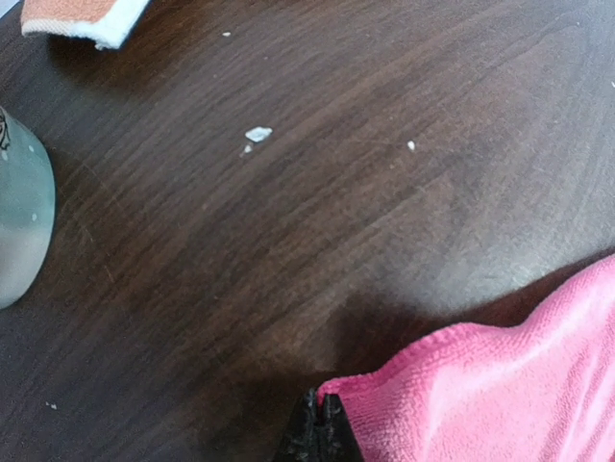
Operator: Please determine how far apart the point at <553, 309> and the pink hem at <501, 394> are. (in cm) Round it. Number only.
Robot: 4
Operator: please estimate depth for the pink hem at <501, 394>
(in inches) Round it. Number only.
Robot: 4
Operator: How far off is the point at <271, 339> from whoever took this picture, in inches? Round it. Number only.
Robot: 4
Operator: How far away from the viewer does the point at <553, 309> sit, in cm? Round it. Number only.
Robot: 11
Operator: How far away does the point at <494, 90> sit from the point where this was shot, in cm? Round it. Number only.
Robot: 12
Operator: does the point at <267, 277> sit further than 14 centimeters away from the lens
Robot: no
